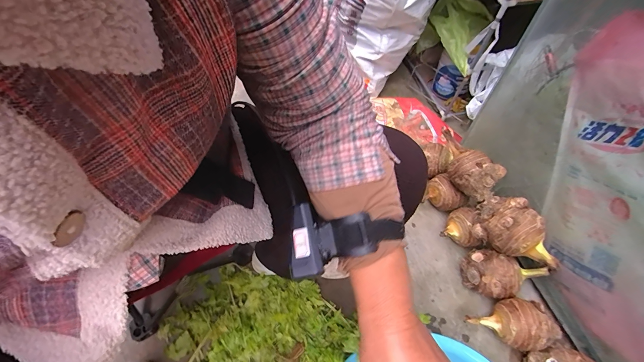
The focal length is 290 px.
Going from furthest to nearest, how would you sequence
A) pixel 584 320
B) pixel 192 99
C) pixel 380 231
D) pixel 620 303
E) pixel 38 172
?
pixel 584 320
pixel 620 303
pixel 380 231
pixel 192 99
pixel 38 172

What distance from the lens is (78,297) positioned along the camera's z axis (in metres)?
0.252

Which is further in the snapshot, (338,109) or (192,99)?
(338,109)

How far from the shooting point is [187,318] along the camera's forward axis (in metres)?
0.600

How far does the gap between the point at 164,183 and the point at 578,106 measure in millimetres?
670

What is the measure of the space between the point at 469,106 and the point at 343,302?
27.15 inches

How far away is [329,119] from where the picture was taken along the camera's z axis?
0.267 m

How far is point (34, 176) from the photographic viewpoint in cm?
11.8

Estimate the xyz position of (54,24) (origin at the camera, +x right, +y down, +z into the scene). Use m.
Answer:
(-0.083, -0.048, 0.089)

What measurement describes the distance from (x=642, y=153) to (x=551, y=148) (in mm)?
149

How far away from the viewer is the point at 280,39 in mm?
205

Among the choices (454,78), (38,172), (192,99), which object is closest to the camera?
(38,172)

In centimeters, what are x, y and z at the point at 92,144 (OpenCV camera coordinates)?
(-12.2, -1.9, 15.2)

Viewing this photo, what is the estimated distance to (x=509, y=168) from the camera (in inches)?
26.95

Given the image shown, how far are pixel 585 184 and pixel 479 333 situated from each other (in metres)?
0.365

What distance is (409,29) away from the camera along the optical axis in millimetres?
834

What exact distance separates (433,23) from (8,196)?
1.061m

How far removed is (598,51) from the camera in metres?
0.477

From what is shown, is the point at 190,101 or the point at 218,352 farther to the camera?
the point at 218,352

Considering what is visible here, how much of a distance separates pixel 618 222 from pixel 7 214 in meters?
0.705

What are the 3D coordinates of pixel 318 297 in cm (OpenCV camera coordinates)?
(-0.7, 25.3, 62.5)

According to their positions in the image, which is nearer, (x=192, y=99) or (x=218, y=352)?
(x=192, y=99)

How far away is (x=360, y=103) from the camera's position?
27.3 cm
